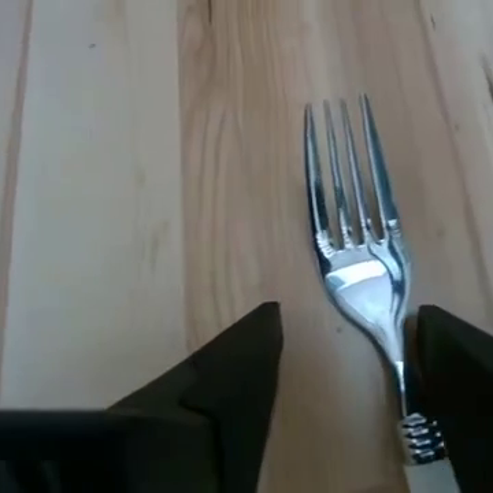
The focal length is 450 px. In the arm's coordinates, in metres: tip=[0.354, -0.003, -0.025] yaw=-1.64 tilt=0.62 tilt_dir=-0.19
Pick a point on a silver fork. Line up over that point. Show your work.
Silver fork: pixel (363, 281)
Where the gripper would land: (350, 323)
Gap right in the image: about 0.002 m
Gap up in the image: about 0.009 m
Image right, in the arm's axes = (cos(yaw), sin(yaw)) = (cos(-1.64), sin(-1.64)) = (-0.069, -0.998)
Image up, in the arm's axes = (-sin(yaw), cos(yaw)) = (0.998, -0.069)
Move = gap right * image right + gap up * image up = 0.002 * (-0.069, -0.998) + 0.009 * (0.998, -0.069) = (0.009, -0.003) m
Goal = tip + move = (0.354, -0.003) + (0.009, -0.003) = (0.363, -0.006) m
Length of the move = sqrt(0.009^2 + (-0.003)^2) = 0.009 m
Already lined up (within 0.02 m)? 0.009 < 0.02, so yes
